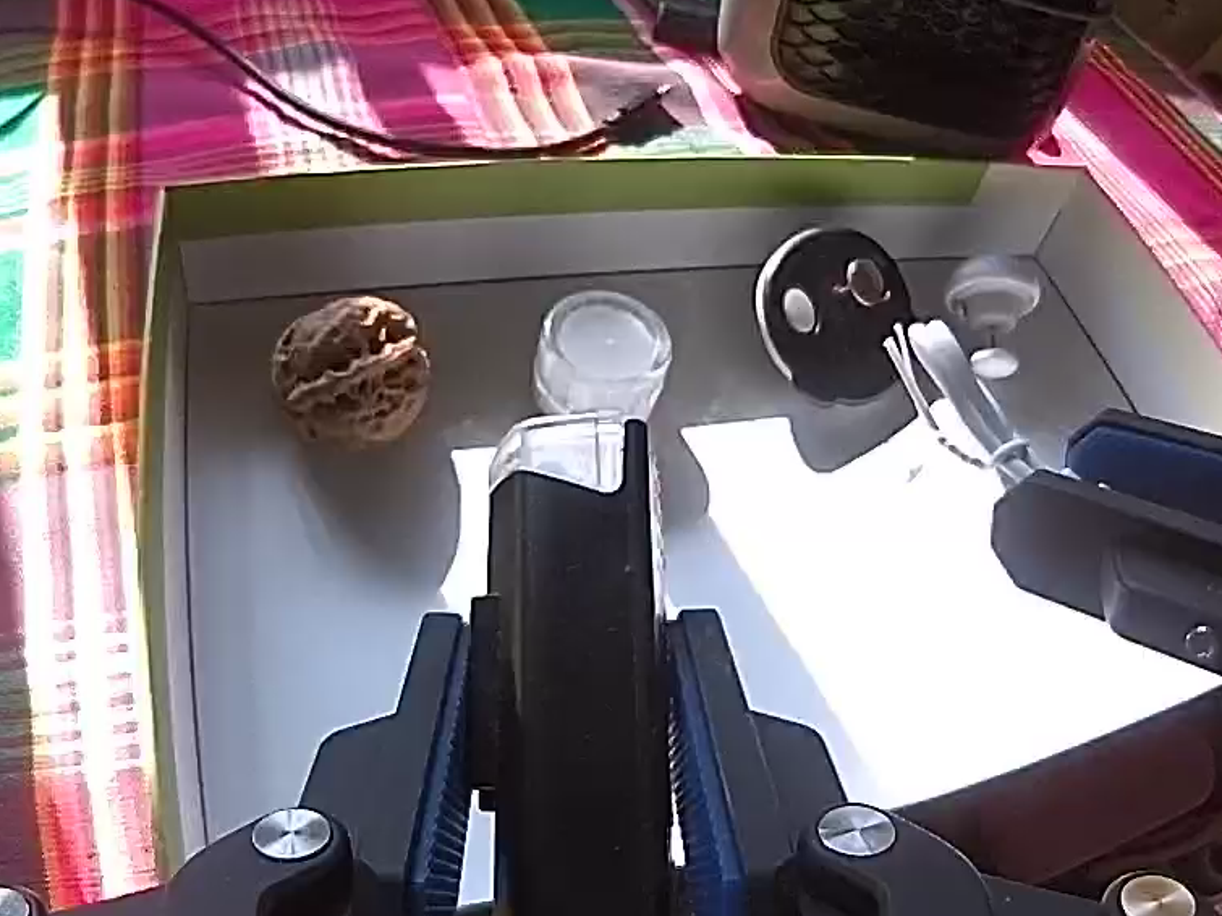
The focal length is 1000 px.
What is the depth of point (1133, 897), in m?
0.064
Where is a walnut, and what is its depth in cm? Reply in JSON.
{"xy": [345, 371], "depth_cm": 17.8}
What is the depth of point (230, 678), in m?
0.162
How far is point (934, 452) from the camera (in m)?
0.219
